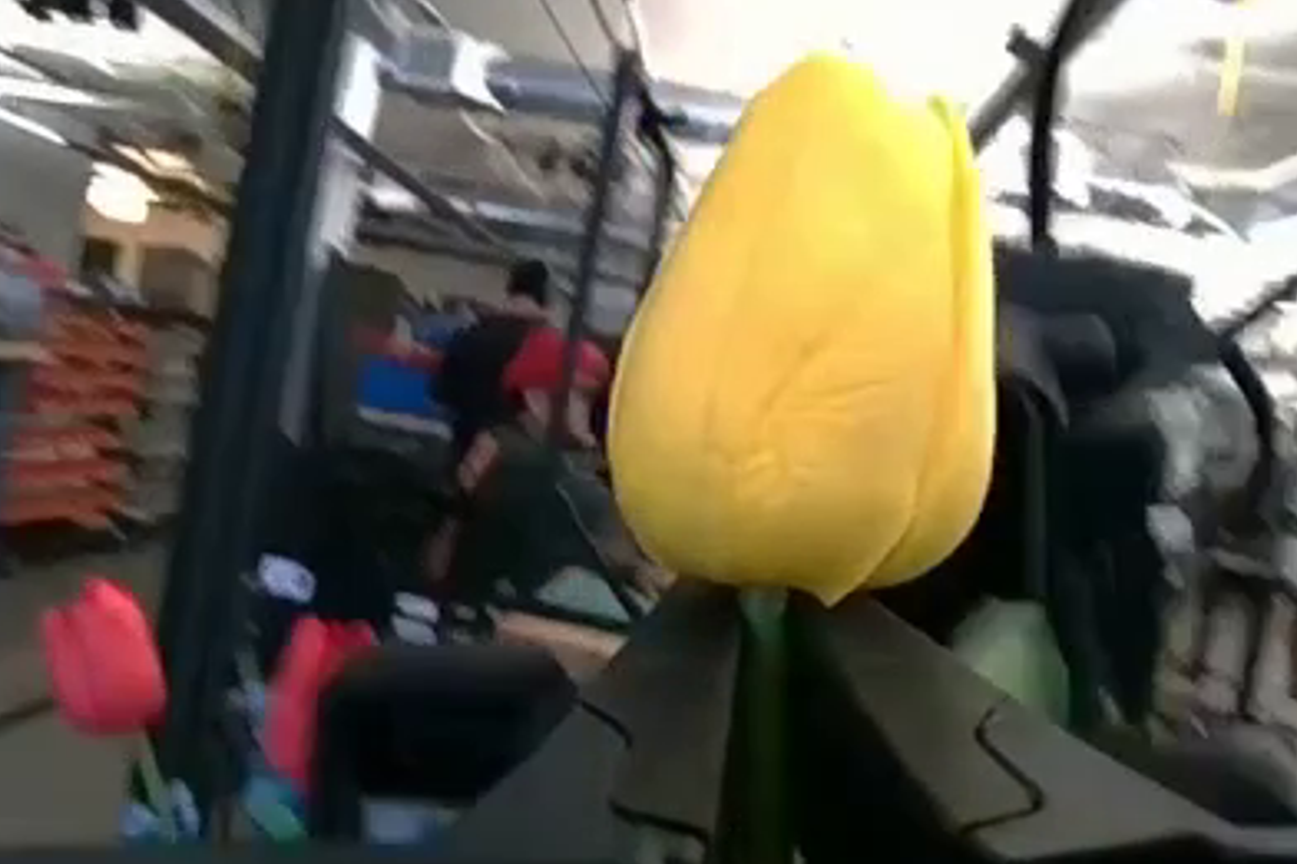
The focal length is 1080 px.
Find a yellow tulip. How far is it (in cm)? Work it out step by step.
Position in the image: (802, 445)
Edges: (776, 585), (865, 66)
Size in pixels = √((865 − 776)² + (585 − 66)²) = 527 px
Actual size ≈ 4.6 cm
Depth = focal length × actual size / size in pixels = 1080 × 4.6 / 527 = 9.4 cm
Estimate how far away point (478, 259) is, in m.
4.906
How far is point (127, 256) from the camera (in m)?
4.884
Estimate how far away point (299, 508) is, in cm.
216.6
